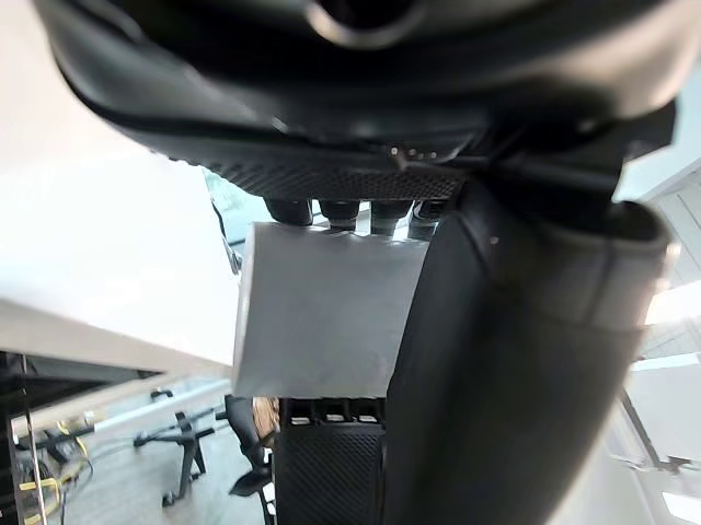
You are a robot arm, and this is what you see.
(1) Could you tell me how far apart pixel x=25, y=253 and pixel x=314, y=237 really are? In inches, please. Reply in plain English.
Solution: Straight-line distance, pixel x=25, y=253 to pixel x=314, y=237: 5.8 inches.
(2) Along the viewing direction, how far away is pixel x=328, y=448? In inches, please. Reply in plain English.
Solution: Looking through the camera, pixel x=328, y=448 is about 7.0 inches away.
(3) the depth at pixel x=25, y=253? In inches, please. Reply in plain English.
Solution: Pixel x=25, y=253 appears at a camera distance of 6.0 inches.
(4) Could you estimate how far pixel x=294, y=327 is from the camera? In inches, please. Reply in plain English.
Solution: Seen from the camera, pixel x=294, y=327 lies at a depth of 4.4 inches.
(5) Is pixel x=314, y=237 at less than 3.6 inches from the camera? Write 1 for yes and 0 for no.
Solution: 0
(6) What's the camera's distance to pixel x=276, y=292? In inches, please. Reply in plain English.
Solution: From the lens, pixel x=276, y=292 is about 4.4 inches away.
